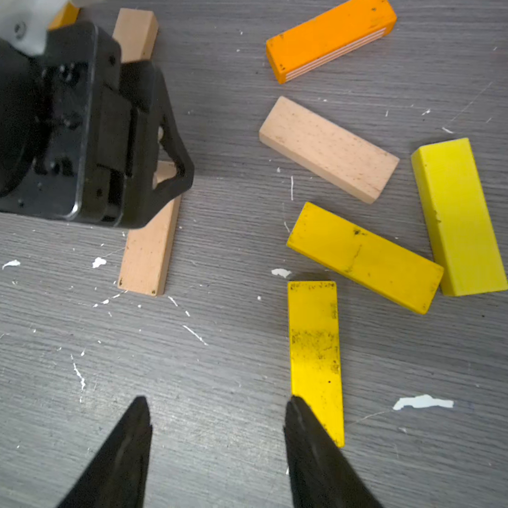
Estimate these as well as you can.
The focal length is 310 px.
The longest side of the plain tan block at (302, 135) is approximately 0.089 m.
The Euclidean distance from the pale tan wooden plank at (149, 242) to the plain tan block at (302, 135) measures 0.127 m.
